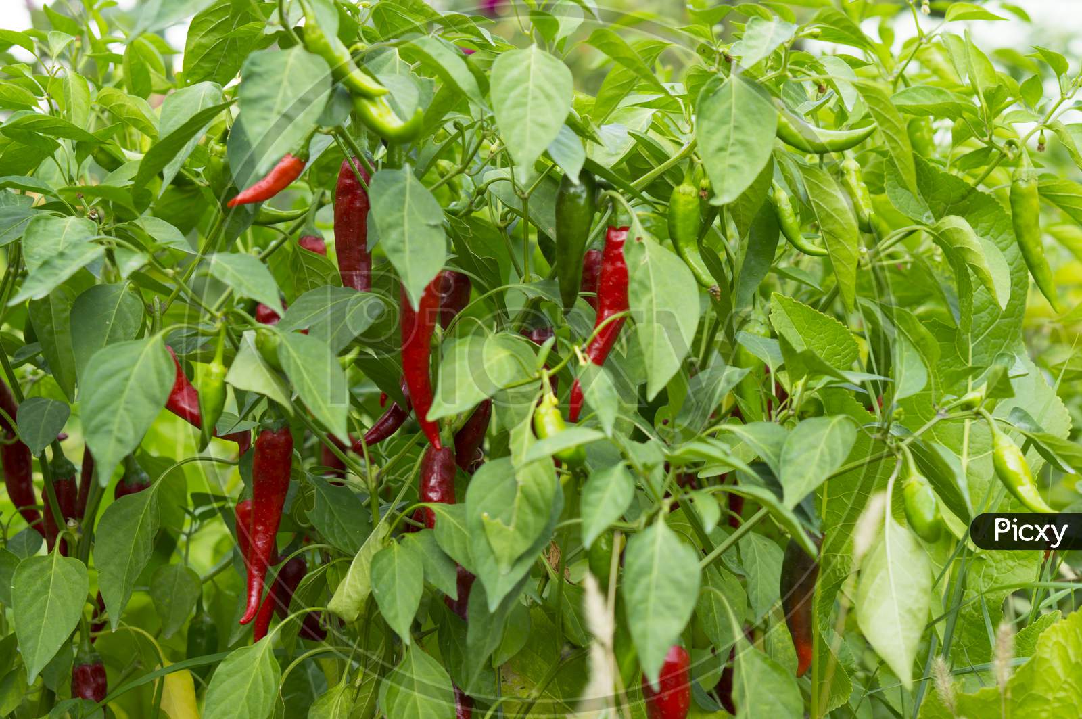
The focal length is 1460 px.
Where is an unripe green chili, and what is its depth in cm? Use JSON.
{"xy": [1030, 227], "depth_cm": 81.5}
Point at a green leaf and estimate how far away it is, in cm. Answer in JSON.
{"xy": [895, 599], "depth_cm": 66.7}
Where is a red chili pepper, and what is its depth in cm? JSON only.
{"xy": [266, 508], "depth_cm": 77.2}
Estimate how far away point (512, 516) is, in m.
0.648
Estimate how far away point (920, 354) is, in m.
0.736
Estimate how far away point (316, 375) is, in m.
0.654
